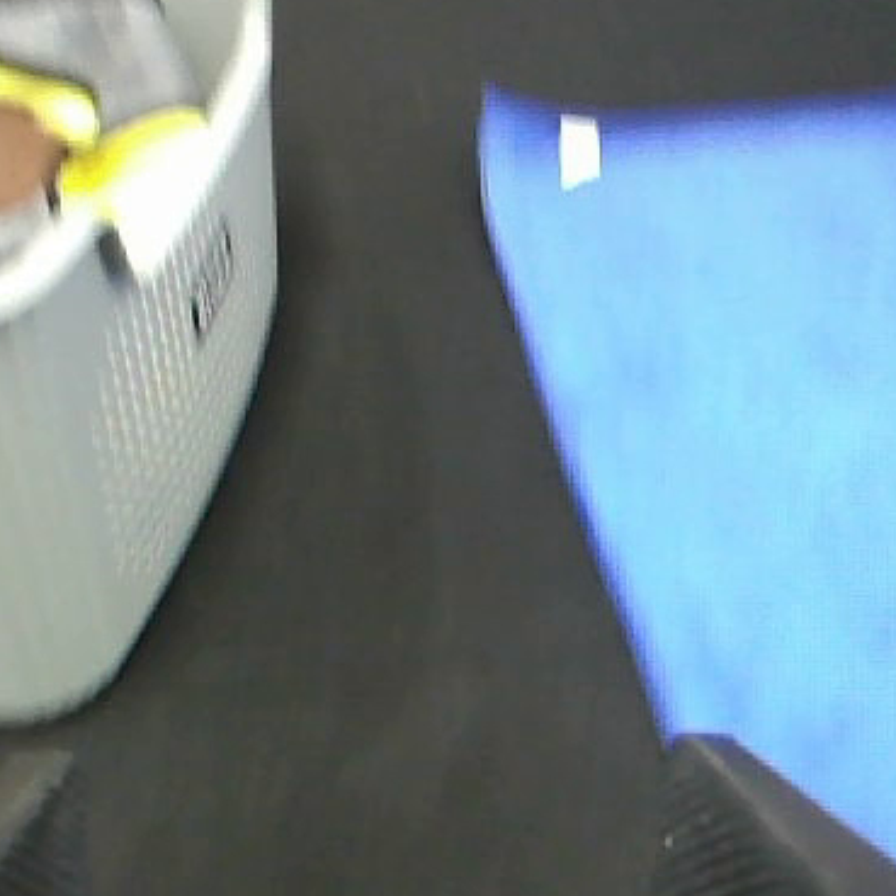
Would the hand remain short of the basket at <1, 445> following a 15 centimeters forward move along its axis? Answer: yep
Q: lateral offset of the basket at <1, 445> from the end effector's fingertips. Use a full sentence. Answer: Taken left-right from the claw, the basket at <1, 445> is located 0.10 meters to the left.
